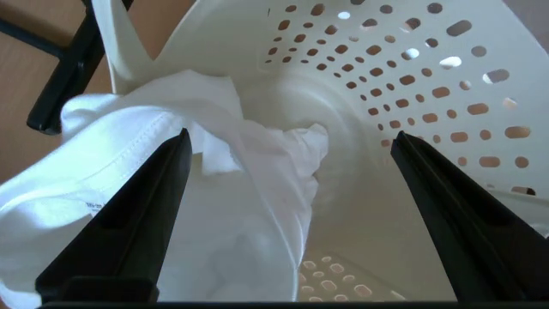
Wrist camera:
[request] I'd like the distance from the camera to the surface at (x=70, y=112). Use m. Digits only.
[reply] 0.144
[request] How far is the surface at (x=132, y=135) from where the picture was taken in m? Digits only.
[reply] 0.155
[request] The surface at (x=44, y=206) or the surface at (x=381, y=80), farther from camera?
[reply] surface at (x=381, y=80)
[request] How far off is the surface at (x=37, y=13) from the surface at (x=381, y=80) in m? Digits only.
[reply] 0.556
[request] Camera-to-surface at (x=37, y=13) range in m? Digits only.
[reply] 0.436
